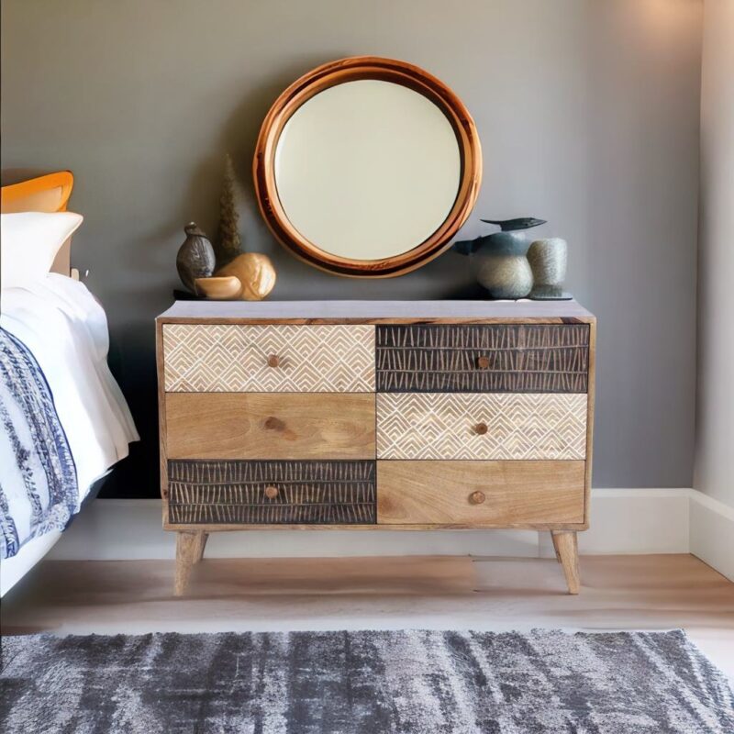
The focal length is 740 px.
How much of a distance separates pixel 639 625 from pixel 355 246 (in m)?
1.21

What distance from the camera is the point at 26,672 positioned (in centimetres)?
148

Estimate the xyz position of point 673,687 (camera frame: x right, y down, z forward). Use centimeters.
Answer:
(59, 61, 142)

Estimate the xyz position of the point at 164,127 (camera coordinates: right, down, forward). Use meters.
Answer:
(-0.57, -0.67, 2.09)

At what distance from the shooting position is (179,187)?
211 cm

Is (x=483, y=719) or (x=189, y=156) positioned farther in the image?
(x=189, y=156)

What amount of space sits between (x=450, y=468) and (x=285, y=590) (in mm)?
556

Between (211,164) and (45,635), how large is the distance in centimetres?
129

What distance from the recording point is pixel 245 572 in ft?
6.79

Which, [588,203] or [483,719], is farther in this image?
[588,203]

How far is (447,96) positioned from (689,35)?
0.70m

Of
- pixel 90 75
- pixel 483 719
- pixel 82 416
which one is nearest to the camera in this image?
pixel 483 719

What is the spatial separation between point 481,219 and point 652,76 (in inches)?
24.4

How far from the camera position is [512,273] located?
1.96 meters

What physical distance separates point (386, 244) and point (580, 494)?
85cm

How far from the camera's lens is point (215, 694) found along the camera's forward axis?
1404 millimetres

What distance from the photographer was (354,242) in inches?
82.3

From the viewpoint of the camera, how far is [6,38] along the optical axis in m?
1.58

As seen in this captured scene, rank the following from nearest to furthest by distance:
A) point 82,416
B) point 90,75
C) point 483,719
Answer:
point 483,719, point 82,416, point 90,75

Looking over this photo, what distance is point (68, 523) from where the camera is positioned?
160 centimetres

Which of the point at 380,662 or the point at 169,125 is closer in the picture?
the point at 380,662

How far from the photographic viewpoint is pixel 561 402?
5.82ft

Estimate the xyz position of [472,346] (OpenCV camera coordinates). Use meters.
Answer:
(0.25, -0.05, 1.77)
